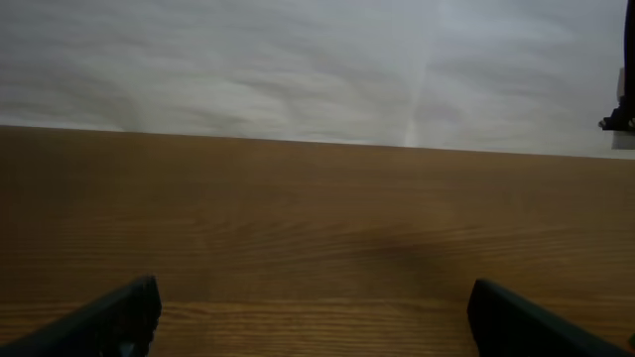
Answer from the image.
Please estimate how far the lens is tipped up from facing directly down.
About 61°.

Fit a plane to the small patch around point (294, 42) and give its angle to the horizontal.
About 89°.

